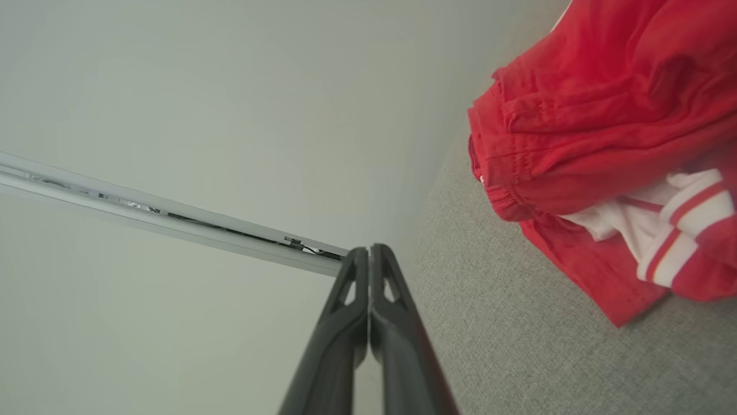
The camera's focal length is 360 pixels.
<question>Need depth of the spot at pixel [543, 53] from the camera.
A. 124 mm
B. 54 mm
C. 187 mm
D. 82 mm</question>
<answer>C. 187 mm</answer>
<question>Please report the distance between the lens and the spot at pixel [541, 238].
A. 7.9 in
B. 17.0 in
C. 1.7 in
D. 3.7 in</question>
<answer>A. 7.9 in</answer>
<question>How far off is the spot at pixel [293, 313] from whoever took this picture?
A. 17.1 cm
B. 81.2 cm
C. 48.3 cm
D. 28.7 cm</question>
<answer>B. 81.2 cm</answer>
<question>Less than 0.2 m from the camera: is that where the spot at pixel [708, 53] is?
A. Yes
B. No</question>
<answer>A. Yes</answer>
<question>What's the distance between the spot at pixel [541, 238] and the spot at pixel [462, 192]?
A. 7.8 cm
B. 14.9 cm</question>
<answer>B. 14.9 cm</answer>
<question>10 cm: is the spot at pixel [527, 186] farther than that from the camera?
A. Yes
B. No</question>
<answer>A. Yes</answer>
